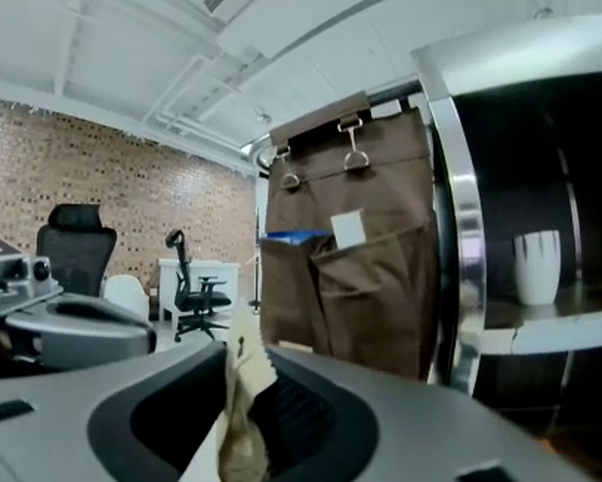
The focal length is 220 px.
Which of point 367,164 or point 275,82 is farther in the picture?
point 275,82

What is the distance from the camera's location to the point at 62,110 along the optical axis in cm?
133.6

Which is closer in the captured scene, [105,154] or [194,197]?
[105,154]

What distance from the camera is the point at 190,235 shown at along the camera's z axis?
2.79 m

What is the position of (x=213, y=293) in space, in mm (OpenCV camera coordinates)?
(-873, 554, 2139)

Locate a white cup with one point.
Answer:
(537,266)

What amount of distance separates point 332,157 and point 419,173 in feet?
0.38

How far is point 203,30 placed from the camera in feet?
4.34

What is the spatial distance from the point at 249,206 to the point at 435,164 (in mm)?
3670

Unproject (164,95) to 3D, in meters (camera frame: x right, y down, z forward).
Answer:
(-1.413, -1.624, 1.848)

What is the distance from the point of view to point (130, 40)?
3.813ft

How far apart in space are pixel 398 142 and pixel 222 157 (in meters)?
3.42

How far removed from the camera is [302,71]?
2.06 metres

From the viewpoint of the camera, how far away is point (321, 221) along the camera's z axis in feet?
1.04

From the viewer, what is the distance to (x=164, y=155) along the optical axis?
2.48m

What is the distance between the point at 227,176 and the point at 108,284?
2.37 meters

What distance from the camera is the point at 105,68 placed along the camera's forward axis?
51.81 inches
